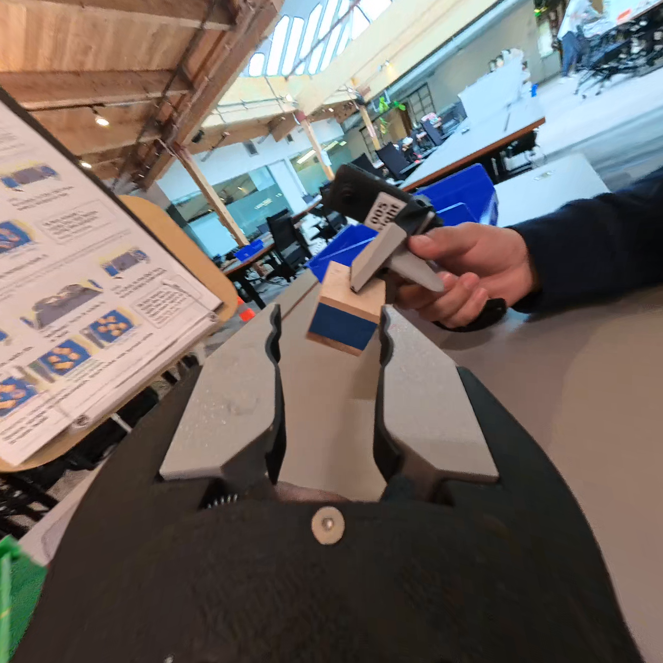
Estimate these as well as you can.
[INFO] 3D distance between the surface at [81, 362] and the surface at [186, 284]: 16.3 centimeters
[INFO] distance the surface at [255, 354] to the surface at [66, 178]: 48.9 centimeters
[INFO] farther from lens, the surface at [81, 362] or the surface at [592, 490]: The surface at [81, 362]
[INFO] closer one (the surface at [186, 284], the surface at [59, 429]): The surface at [59, 429]
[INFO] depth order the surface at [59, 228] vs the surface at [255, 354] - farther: The surface at [59, 228]
